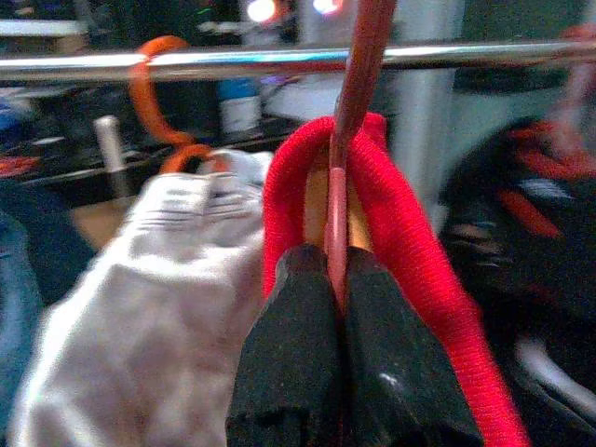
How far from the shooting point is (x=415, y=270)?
105mm

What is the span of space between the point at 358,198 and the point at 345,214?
0.066ft

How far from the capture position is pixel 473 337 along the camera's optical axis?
0.323 ft

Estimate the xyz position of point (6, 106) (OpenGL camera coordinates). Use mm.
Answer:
(-704, 276, -897)

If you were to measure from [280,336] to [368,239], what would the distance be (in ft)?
0.190

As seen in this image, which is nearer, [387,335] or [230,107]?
[387,335]

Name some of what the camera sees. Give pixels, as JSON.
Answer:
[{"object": "rail", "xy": [280, 62]}, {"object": "white garment", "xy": [141, 308]}, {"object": "orange hanger", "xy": [150, 88]}, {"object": "thin red hanger", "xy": [358, 84]}]

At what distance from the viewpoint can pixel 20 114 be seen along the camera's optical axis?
2.967 ft

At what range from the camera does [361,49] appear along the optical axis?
72 millimetres

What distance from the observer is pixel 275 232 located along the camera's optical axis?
0.417 feet

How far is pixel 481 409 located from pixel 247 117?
998mm

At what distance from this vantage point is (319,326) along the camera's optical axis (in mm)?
64

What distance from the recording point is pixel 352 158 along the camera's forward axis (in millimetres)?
114

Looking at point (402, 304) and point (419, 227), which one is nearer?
point (402, 304)

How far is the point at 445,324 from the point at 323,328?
0.162ft

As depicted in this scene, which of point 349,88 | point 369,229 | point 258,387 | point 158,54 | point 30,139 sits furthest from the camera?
point 30,139

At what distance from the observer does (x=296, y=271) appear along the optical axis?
78 millimetres

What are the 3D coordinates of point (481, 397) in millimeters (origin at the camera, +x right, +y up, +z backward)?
(45, -44, -94)
